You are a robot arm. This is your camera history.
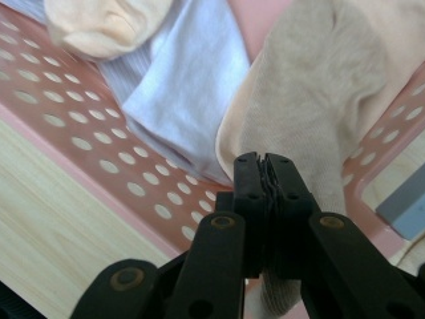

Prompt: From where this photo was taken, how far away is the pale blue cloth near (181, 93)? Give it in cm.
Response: 15.4

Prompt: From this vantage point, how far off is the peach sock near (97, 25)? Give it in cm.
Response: 16.1

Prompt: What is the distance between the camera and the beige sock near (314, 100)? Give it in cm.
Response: 15.4

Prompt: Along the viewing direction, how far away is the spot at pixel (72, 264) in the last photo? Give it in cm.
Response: 22.5

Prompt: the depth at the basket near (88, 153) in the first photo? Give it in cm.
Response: 12.5

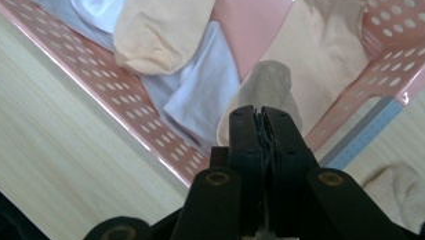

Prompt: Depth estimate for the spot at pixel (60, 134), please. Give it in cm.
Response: 30.4

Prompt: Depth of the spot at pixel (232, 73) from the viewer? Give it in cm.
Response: 27.5

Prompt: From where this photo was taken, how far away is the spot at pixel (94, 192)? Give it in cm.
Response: 30.7

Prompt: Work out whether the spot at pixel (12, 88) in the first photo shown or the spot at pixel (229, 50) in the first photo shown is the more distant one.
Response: spot at pixel (229, 50) in the first photo shown

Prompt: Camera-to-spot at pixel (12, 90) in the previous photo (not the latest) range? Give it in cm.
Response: 12.6

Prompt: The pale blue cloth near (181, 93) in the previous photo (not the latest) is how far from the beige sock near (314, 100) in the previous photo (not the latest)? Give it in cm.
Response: 7.2

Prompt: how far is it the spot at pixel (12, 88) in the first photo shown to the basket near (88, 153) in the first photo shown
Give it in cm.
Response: 4.1

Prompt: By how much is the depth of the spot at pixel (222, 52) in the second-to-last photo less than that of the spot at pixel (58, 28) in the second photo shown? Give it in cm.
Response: 9.4

